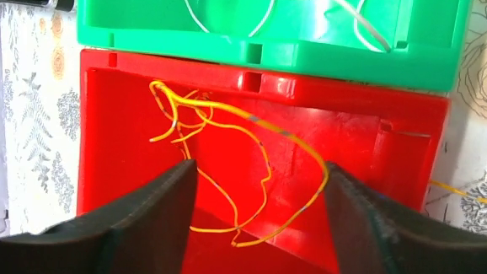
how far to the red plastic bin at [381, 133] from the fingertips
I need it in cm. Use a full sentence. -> Right now, the red plastic bin at [381, 133] is 5.5 cm from the gripper tips.
